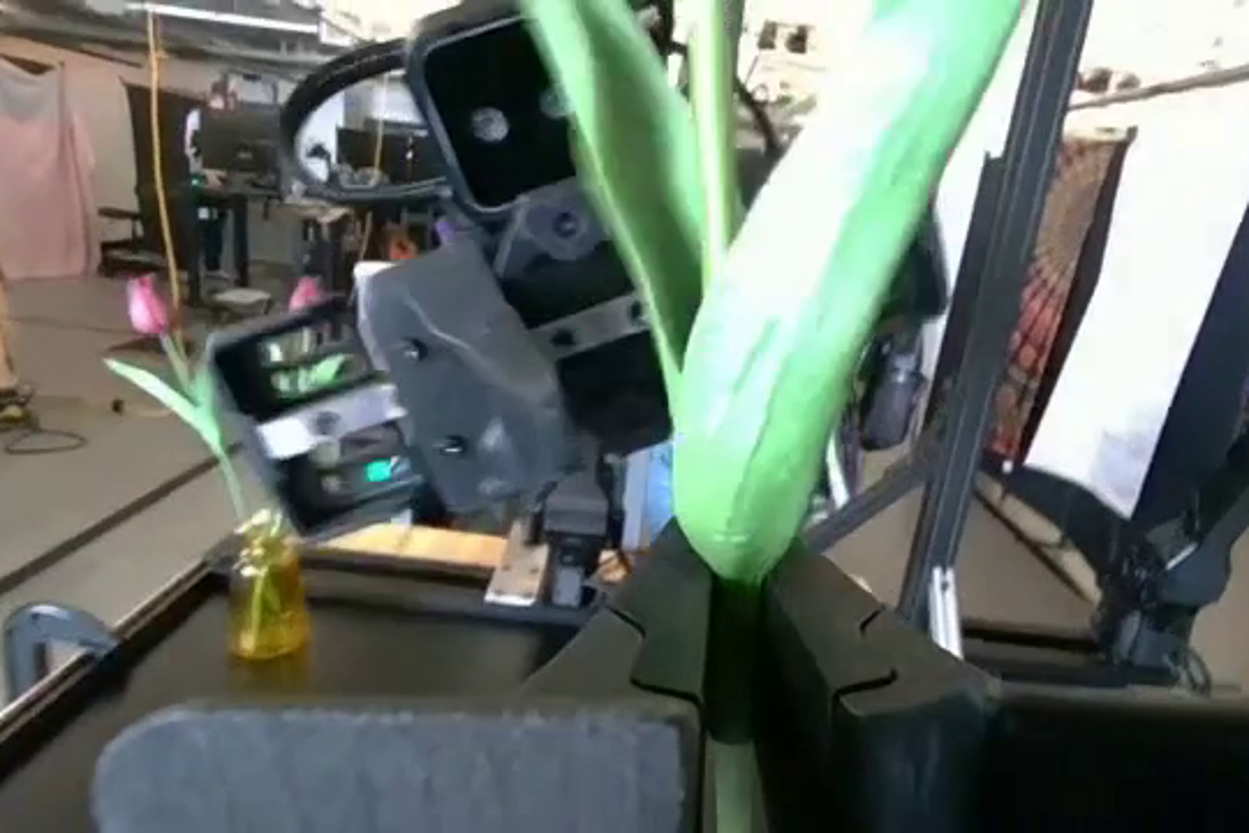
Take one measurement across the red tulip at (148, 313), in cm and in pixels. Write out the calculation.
True size ≈ 4.7 cm
Endpoints: (136, 277), (155, 334)
Apparent size = √((155 − 136)² + (334 − 277)²) = 60 px
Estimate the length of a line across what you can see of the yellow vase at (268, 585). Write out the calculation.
True size ≈ 5.9 cm
Endpoints: (230, 585), (301, 585)
Apparent size = 301 − 230 = 71 px
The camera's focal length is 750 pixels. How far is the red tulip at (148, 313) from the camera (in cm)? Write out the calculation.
Distance = focal length × true size / apparent size = 750 × 4.7 / 60 = 58.8 cm
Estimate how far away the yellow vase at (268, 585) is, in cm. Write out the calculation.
Distance = focal length × true size / apparent size = 750 × 5.9 / 71 = 62.3 cm
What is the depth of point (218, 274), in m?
5.279
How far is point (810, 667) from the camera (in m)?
0.067
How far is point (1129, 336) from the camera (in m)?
2.552
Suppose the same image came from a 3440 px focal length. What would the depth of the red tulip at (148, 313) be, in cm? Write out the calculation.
Distance = focal length × true size / apparent size = 3440 × 4.7 / 60 = 269.5 cm
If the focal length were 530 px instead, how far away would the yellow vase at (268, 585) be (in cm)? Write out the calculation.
Distance = focal length × true size / apparent size = 530 × 5.9 / 71 = 44.0 cm
